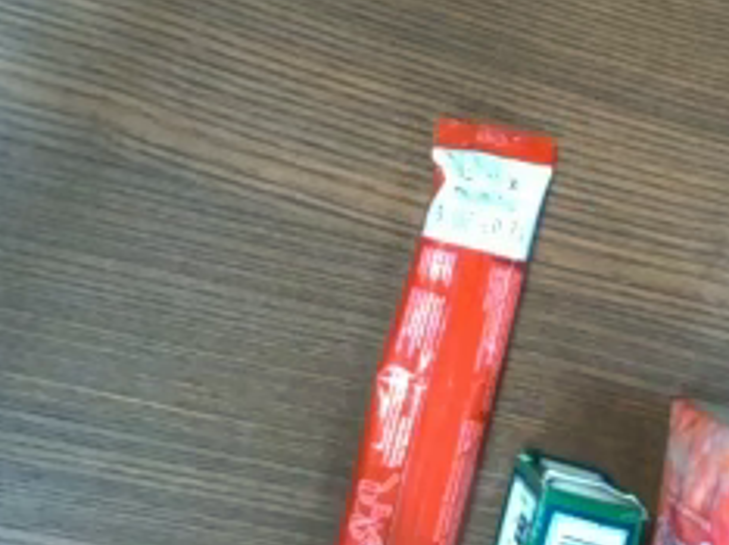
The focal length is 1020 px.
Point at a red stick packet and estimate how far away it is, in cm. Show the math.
Pixel: (496, 160)
Endpoints: (372, 398), (484, 426)
Size in pixels = √((484 - 372)² + (426 - 398)²) = 115 px
Actual size ≈ 2.8 cm
Depth = focal length · actual size / size in pixels = 1020 · 2.8 / 115 = 24.8 cm
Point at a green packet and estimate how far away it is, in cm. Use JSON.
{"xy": [571, 524], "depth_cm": 22.4}
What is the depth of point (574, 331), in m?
0.262
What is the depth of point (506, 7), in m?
0.266
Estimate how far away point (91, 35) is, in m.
0.252
